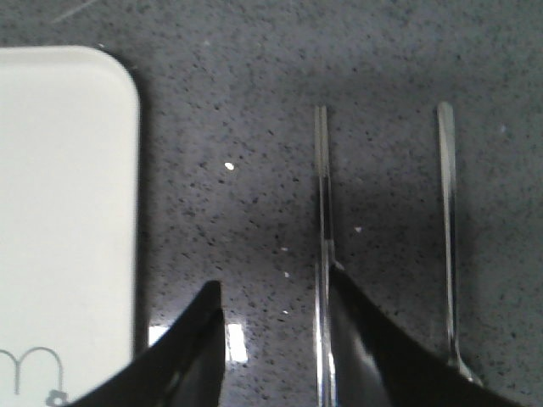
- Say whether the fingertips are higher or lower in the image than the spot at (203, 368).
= higher
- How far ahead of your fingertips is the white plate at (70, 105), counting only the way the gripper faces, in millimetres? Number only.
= 133
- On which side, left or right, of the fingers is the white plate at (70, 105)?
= left
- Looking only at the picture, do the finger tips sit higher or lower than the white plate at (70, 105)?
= lower
